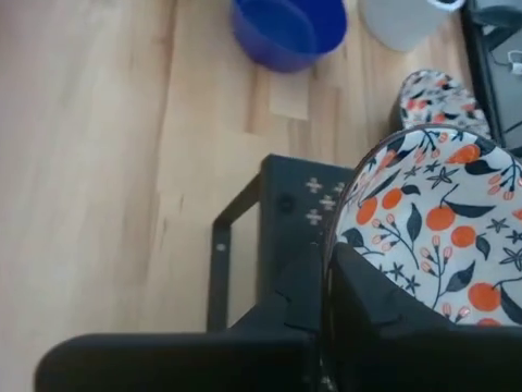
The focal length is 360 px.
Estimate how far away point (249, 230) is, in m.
0.300
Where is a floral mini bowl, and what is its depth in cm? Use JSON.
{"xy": [448, 217], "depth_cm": 15.7}
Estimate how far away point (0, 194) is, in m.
0.235
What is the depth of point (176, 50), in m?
0.318
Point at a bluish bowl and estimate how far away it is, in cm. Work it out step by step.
Location: (288, 31)
Opposite edges: (235, 36), (343, 36)
Apparent size = 343 - 235 = 108 px
True size ≈ 10.6 cm
Depth = focal length · true size / apparent size = 360 · 10.6 / 108 = 35.3 cm
